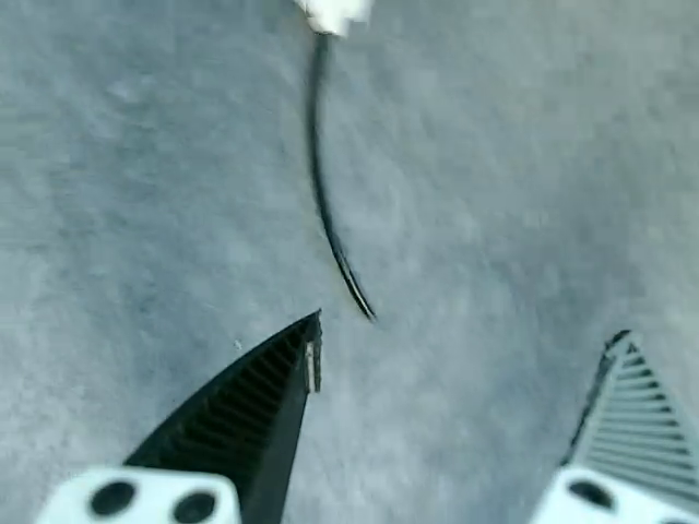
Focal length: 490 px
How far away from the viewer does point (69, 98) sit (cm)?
25.1 centimeters.
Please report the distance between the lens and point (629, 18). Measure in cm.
20.8 centimeters.
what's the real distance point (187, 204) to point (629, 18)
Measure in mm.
217 millimeters.
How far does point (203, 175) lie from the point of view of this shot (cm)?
24.6 centimeters.
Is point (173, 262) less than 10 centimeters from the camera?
Nope.
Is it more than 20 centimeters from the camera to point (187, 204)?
Yep.
